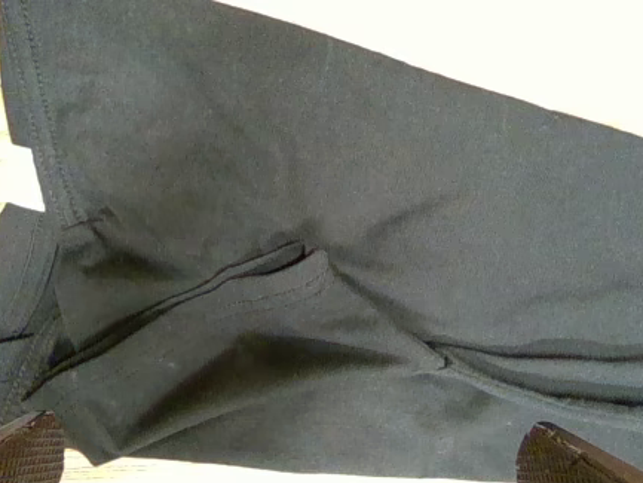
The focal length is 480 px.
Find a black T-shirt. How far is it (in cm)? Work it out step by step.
Pixel: (357, 266)
Opposite edges: (358, 473), (378, 55)
Size in pixels = √((378 - 358)² + (473 - 55)²) = 418 px
Physical size ≈ 21.7 cm
Depth = focal length · physical size / size in pixels = 480 · 21.7 / 418 = 24.9 cm
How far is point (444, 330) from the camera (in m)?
0.253
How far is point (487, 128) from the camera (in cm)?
23.7
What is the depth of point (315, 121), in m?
0.232
